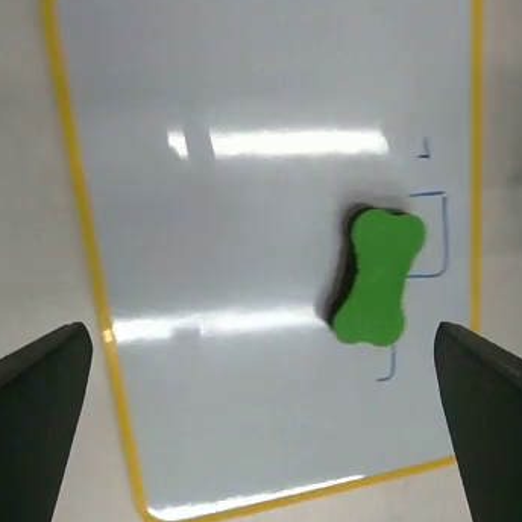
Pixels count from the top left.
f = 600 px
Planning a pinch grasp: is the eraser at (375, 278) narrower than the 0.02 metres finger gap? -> nope
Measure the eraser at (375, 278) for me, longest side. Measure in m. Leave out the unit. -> 0.073
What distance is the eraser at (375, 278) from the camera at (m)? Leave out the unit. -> 0.309
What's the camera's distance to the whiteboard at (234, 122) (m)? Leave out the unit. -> 0.290
